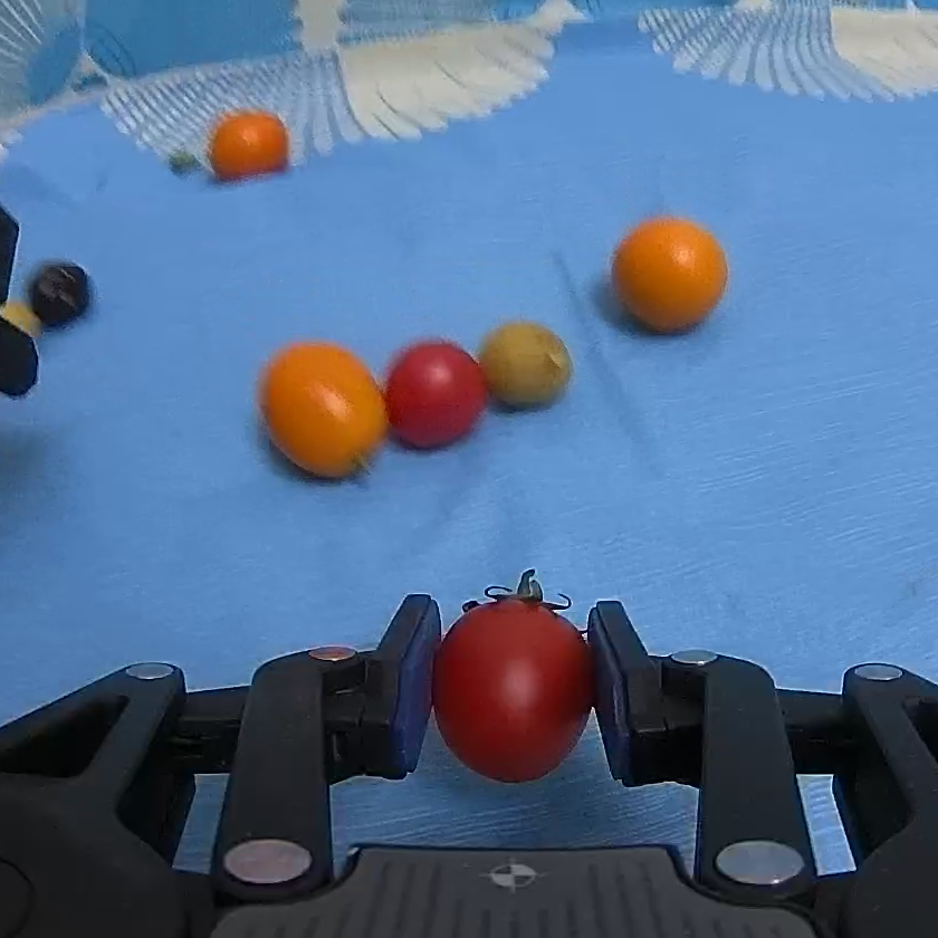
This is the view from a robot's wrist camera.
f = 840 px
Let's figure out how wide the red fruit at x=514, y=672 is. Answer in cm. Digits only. 2.7
